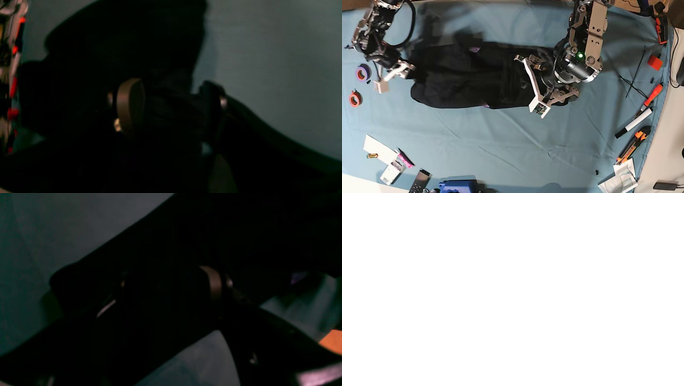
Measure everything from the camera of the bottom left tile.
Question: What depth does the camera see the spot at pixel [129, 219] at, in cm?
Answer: 17.3

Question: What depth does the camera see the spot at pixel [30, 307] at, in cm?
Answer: 16.3

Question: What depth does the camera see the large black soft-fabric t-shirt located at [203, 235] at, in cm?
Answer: 16.9

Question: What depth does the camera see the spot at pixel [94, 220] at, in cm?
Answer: 16.9

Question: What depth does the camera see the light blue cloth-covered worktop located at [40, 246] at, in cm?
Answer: 16.4

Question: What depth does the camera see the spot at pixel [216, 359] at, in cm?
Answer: 18.7

